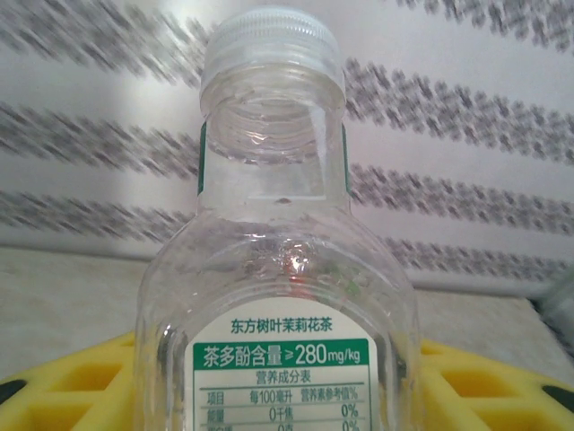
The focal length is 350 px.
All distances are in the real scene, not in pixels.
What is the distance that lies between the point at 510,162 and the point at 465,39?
21.9 centimetres

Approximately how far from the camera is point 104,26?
360 mm

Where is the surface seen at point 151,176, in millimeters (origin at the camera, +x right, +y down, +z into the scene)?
(-180, -58, 487)

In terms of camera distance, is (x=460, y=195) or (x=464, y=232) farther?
(x=464, y=232)

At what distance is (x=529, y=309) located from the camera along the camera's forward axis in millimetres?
727

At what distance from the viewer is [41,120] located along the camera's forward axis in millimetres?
420

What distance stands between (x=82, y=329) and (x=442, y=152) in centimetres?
55.7

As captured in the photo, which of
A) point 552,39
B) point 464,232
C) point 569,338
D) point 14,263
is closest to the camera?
point 552,39

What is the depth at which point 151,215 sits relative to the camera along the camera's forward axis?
0.531 metres

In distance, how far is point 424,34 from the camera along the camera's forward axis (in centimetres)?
39.2

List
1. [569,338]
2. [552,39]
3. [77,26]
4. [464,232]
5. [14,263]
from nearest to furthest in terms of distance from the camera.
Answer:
[77,26] → [552,39] → [14,263] → [464,232] → [569,338]

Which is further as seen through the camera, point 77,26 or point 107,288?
point 107,288

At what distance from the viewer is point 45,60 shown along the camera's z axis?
0.376 m

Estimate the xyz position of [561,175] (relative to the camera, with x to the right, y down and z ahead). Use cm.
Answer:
(44.2, -6.7, 54.8)

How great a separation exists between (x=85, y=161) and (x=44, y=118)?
0.219 feet

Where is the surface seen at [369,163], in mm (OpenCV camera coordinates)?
(126, -78, 505)

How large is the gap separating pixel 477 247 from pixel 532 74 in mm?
323

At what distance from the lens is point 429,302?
670mm

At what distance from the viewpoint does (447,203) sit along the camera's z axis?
1.867 feet

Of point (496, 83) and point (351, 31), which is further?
point (496, 83)

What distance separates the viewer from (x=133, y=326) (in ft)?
1.623

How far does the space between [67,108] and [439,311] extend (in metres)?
0.674
